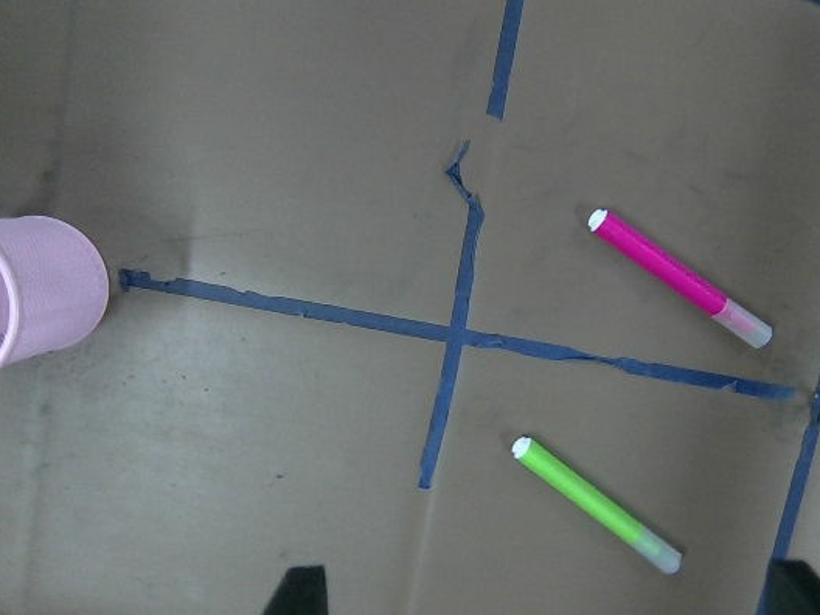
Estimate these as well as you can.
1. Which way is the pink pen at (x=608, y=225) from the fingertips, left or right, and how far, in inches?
2.3in right
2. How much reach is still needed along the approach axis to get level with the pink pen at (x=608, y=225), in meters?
roughly 0.281m
